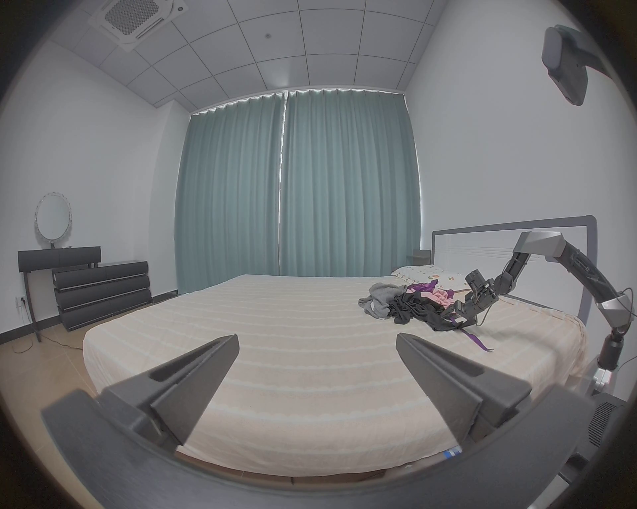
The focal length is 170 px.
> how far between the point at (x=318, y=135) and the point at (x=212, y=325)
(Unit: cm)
Roughly 222.6cm.
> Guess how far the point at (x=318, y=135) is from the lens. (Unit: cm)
Roughly 187.3cm.
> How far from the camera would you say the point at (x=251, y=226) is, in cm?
Roughly 199.6cm.
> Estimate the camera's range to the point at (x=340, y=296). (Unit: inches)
Roughly 40.3in.
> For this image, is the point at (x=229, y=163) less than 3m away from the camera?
Yep.
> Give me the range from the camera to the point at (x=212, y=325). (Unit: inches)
Roughly 22.5in.
